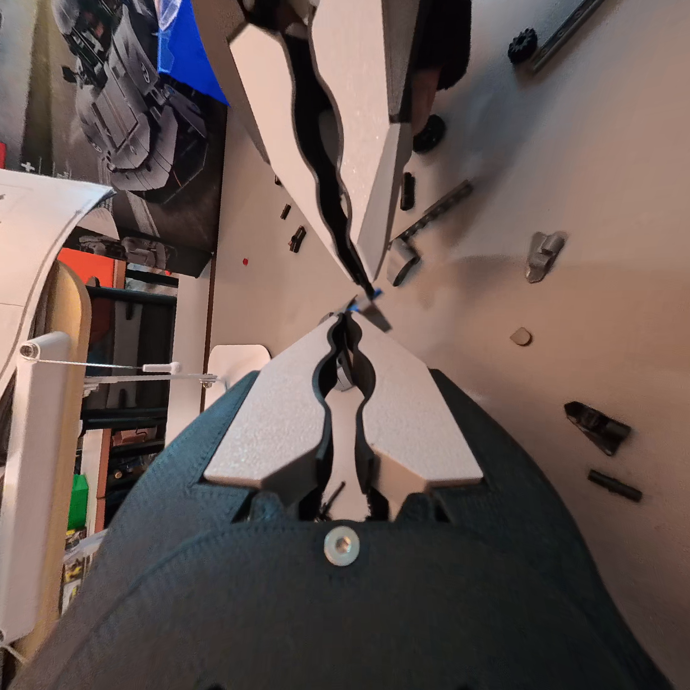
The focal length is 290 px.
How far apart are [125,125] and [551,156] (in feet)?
1.553

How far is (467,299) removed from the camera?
0.561ft

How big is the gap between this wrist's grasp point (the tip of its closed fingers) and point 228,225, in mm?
352

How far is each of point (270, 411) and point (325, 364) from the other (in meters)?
0.027

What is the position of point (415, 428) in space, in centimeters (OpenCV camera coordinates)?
(1.8, 2.2, 7.5)

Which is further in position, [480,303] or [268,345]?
[268,345]

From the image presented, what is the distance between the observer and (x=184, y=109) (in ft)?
1.349

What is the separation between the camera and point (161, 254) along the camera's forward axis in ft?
1.383

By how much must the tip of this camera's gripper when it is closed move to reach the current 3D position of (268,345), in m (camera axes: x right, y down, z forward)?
(-0.085, 0.016, 0.168)

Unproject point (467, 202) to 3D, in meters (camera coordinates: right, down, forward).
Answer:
(0.074, -0.086, 0.176)

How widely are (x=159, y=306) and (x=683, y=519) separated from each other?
55.77 inches

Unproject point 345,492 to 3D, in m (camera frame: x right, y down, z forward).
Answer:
(0.001, 0.115, 0.225)

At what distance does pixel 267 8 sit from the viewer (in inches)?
4.07

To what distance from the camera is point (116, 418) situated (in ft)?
3.456

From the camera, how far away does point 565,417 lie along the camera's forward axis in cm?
13.5

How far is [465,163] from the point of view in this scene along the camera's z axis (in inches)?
7.02

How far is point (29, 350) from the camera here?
20.2 centimetres

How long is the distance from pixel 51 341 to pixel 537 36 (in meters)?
0.358

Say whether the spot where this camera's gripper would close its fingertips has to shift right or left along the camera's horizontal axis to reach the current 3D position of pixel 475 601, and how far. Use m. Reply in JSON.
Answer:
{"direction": "right", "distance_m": 0.019}

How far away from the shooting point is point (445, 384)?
0.089 meters

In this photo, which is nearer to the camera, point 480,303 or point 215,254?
point 480,303

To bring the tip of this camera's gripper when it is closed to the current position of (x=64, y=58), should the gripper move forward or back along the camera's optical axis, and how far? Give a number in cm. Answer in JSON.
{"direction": "forward", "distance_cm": 17.1}

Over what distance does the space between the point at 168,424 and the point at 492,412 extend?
57.0 cm

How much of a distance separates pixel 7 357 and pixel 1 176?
17.7cm

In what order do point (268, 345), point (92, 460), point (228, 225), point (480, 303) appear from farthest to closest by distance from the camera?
1. point (92, 460)
2. point (228, 225)
3. point (268, 345)
4. point (480, 303)

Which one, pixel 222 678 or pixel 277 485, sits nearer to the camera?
pixel 222 678

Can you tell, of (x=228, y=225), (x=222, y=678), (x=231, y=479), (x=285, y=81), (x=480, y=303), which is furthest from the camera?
(x=228, y=225)
